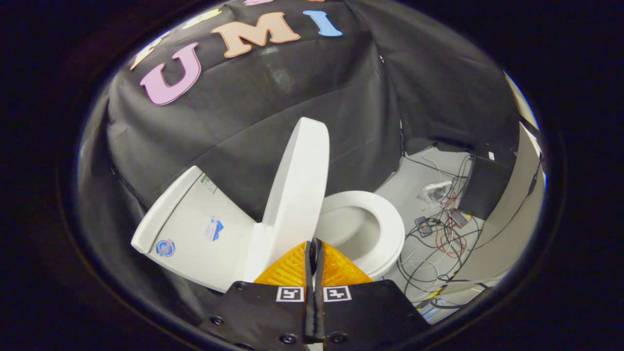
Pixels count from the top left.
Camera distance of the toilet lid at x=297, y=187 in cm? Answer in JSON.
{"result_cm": 13.1}
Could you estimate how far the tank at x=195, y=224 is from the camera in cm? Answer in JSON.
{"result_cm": 28.8}
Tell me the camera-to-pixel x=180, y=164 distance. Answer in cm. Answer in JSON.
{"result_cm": 47.6}
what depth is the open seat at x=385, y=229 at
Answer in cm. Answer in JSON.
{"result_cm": 32.4}
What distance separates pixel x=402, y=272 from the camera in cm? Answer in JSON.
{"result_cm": 48.3}
